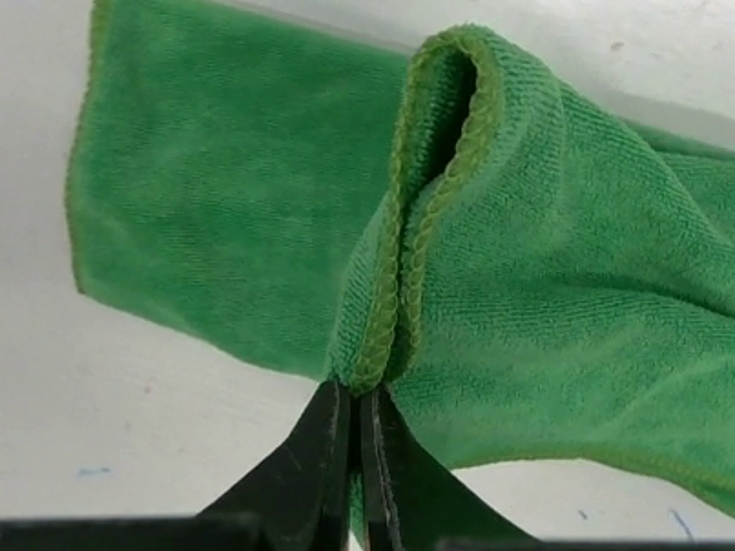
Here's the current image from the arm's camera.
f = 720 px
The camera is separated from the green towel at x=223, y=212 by 0.25 metres.
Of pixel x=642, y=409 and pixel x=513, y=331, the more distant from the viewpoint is pixel x=642, y=409.
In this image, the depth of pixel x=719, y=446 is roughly 0.26 metres.
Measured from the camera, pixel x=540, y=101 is 0.15 metres away.
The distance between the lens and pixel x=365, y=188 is 0.24 metres.
